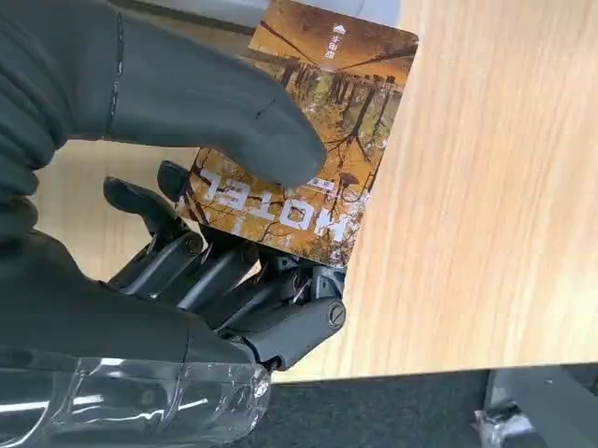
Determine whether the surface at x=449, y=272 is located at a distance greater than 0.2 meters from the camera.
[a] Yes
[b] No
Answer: a
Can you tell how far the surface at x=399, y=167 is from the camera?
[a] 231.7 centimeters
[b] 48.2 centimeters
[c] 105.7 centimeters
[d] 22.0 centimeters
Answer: d
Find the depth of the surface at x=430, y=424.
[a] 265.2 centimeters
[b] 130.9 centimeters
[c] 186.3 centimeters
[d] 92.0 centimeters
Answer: b
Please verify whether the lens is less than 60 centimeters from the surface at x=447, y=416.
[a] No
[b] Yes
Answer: a
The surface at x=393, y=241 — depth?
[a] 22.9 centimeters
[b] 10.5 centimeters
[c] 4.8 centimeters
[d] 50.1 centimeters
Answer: a
